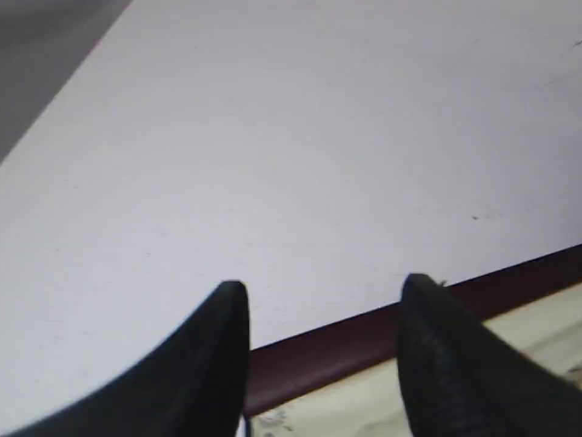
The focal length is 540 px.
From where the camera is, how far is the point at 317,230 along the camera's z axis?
293 millimetres

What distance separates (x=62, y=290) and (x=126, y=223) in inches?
2.02

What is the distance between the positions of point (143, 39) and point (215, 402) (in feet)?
1.190

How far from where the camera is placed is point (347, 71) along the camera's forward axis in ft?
1.083

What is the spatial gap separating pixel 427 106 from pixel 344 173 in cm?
6.1

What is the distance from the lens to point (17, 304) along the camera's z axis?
0.330 metres

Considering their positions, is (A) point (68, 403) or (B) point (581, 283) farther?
(A) point (68, 403)

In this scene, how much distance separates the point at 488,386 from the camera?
0.074 meters

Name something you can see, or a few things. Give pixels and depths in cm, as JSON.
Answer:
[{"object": "guard", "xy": [352, 346], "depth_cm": 26.3}]

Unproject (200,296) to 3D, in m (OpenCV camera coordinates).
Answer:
(-0.048, 0.041, 0.296)

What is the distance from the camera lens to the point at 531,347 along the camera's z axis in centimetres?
24.2

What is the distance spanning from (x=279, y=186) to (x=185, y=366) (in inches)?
9.16

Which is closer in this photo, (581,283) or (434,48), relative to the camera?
(581,283)

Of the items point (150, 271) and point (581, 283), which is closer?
point (581, 283)

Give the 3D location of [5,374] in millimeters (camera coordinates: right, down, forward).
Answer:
(-157, 85, 313)

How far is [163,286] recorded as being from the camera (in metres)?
0.304

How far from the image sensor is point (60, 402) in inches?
11.54

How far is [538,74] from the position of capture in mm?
294
